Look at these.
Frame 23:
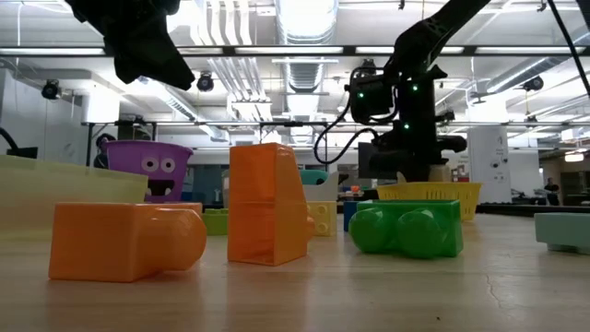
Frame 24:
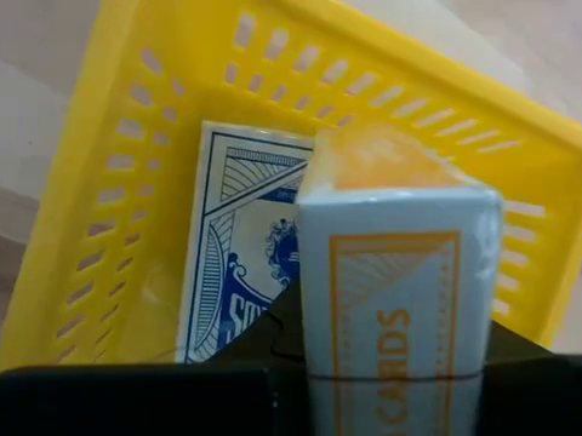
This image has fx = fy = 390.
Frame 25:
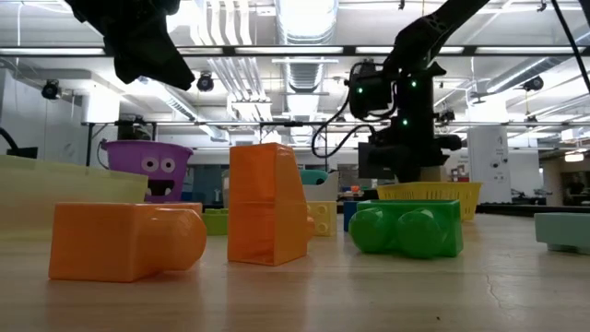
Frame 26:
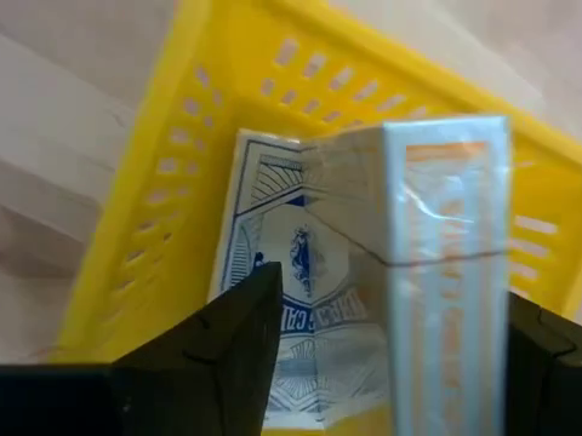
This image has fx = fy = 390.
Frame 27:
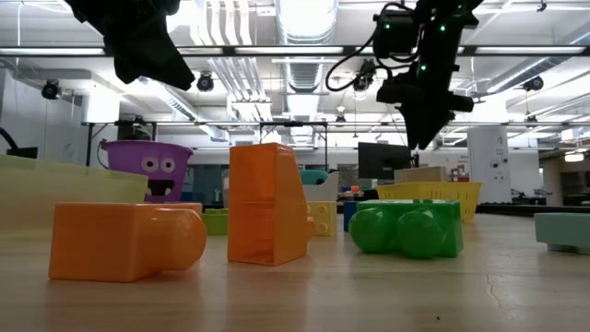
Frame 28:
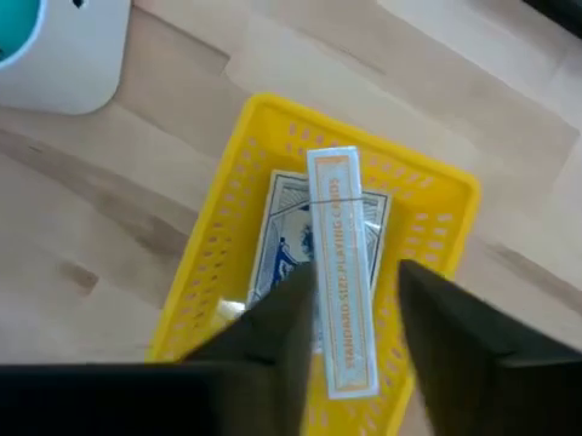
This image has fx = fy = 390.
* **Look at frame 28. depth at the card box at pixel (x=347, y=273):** 13.9 centimeters.
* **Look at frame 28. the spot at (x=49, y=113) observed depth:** 23.1 centimeters.
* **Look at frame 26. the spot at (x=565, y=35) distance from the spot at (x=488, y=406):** 15.6 centimeters.
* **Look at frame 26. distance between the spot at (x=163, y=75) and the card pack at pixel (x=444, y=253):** 5.7 centimeters.
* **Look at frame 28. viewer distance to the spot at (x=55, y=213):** 23.0 centimeters.
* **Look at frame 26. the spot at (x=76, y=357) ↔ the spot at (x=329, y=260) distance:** 5.4 centimeters.
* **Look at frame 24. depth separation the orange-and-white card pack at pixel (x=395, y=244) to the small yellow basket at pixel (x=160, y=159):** 5.5 centimeters.
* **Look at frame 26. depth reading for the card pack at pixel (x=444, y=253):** 5.4 centimeters.
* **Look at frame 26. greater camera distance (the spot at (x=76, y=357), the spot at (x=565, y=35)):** The spot at (x=565, y=35).
